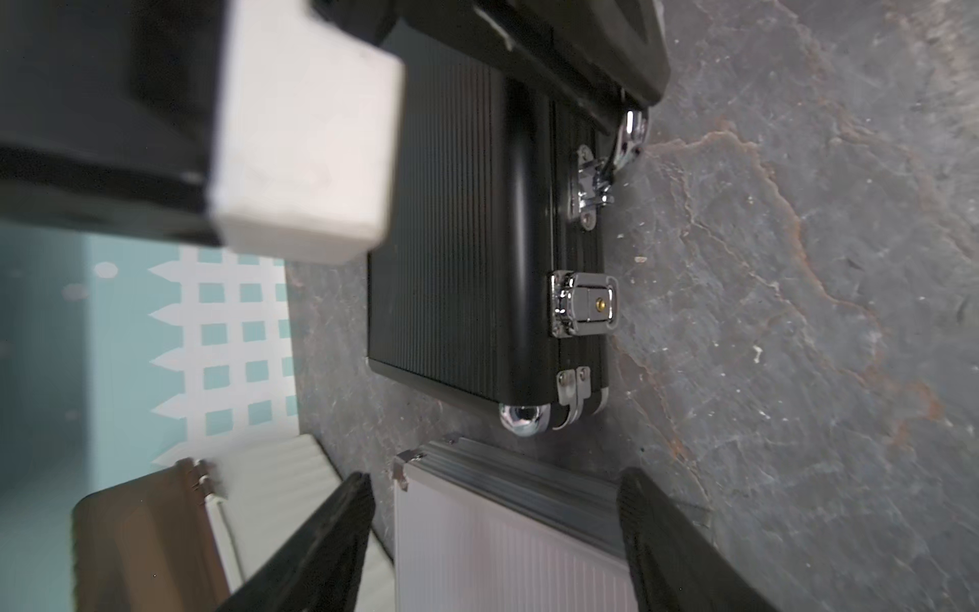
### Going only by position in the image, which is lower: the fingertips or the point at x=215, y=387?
the fingertips

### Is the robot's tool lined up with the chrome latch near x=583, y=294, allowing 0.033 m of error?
nope

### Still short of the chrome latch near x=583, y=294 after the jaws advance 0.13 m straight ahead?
nope

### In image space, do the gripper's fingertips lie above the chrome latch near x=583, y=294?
nope

